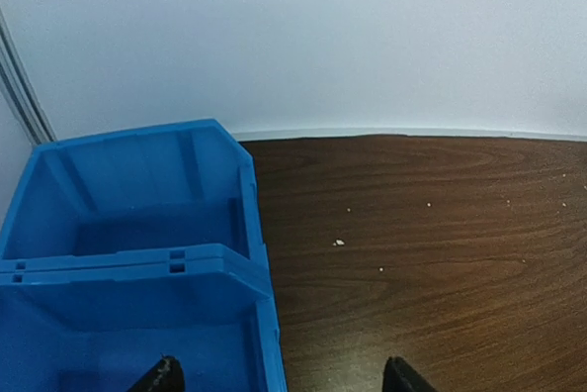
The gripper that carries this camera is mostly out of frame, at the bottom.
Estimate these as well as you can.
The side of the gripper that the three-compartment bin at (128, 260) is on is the left.
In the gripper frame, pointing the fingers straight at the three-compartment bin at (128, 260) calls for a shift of 0.11 m left and 0.04 m down.
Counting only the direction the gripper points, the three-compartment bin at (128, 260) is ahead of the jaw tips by 0.12 m.
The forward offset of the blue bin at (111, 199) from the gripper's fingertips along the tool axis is 0.27 m.
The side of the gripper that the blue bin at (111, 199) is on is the left.
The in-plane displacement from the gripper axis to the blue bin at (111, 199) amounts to 0.20 m left and 0.06 m down.
